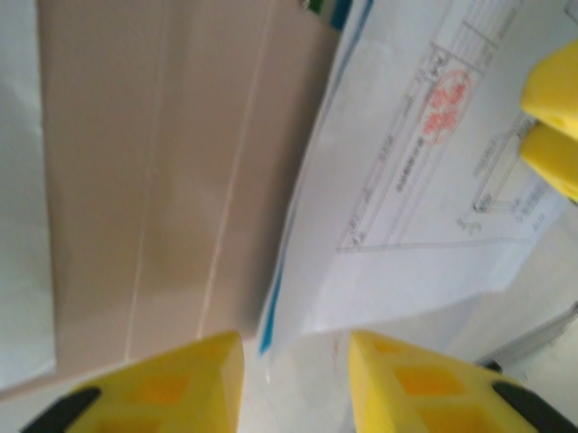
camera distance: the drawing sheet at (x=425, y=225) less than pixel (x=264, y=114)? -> No.
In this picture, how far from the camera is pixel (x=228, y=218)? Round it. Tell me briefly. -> Estimated at 10 centimeters.
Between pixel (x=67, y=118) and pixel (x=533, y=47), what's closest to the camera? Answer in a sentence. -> It's pixel (x=67, y=118).
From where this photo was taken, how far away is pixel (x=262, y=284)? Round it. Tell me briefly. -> 12 centimeters.
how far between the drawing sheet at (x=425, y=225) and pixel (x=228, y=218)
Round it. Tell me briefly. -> Around 9 centimeters.
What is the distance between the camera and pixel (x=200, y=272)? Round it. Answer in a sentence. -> It's roughly 10 centimeters from the lens.
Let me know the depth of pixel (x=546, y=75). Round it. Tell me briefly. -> Looks like 11 centimeters.
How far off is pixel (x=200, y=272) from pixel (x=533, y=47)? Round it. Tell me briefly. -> Estimated: 14 centimeters.
